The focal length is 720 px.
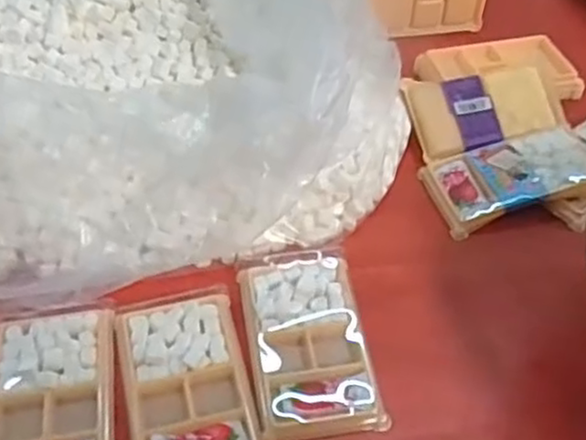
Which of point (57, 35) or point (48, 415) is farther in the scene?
point (57, 35)

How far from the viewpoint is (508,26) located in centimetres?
77.0

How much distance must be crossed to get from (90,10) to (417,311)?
0.363m

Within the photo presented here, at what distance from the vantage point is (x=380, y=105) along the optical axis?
587 millimetres

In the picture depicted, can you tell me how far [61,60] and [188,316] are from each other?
0.243 m

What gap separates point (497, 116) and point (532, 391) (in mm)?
257

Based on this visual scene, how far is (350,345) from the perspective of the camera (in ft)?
1.570

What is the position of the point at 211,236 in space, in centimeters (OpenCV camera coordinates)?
(-6.1, 1.2, 53.8)

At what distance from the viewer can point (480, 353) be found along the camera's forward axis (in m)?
0.490

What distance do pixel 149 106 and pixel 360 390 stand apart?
0.266 m

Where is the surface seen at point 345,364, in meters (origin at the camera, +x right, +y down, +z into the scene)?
(0.034, 0.095, 0.469)

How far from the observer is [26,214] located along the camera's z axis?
0.530 m

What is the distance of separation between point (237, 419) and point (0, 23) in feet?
1.222

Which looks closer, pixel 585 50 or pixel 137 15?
pixel 137 15

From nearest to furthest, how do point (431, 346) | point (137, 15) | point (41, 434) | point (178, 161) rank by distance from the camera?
point (41, 434) < point (431, 346) < point (178, 161) < point (137, 15)

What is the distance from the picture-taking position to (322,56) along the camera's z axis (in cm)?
47.9

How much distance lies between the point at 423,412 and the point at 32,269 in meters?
0.294

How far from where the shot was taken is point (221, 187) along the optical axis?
1.727 ft

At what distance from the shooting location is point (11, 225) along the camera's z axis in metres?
0.526

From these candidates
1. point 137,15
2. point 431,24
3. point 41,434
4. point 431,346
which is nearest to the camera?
point 41,434

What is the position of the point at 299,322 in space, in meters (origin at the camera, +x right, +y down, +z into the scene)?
(0.004, 0.070, 0.490)

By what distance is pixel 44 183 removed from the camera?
0.537m
